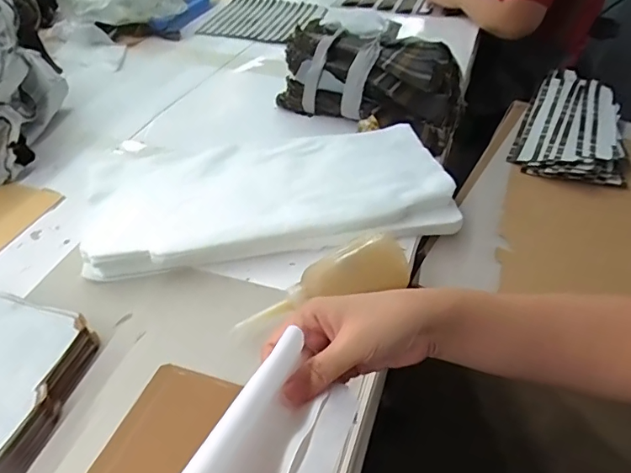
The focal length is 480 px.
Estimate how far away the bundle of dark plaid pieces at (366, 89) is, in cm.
76.3
